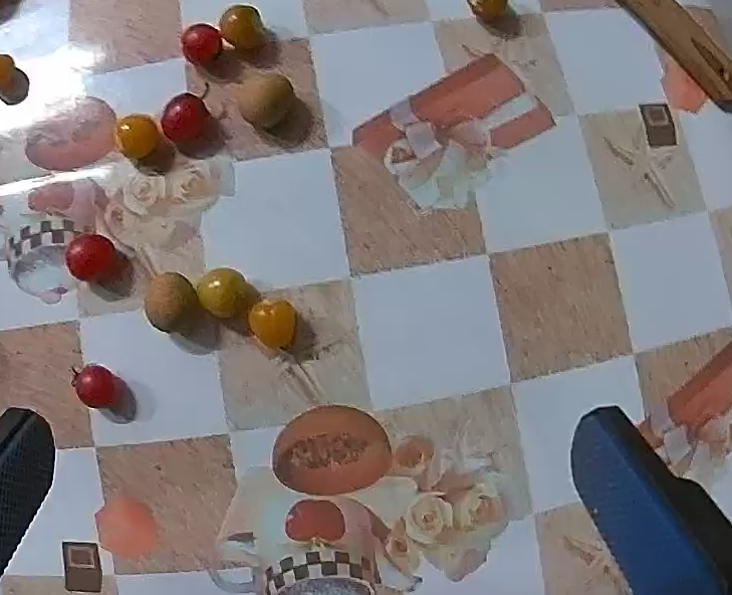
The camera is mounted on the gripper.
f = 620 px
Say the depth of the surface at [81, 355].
Roughly 0.273 metres.
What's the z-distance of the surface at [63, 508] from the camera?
Roughly 0.262 metres.
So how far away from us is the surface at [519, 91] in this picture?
Roughly 0.302 metres.
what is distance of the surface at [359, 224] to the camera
Roughly 0.289 metres.
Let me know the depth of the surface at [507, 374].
Roughly 0.285 metres.
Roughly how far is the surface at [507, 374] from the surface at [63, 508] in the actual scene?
Roughly 0.222 metres.
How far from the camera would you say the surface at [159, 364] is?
Roughly 0.275 metres.
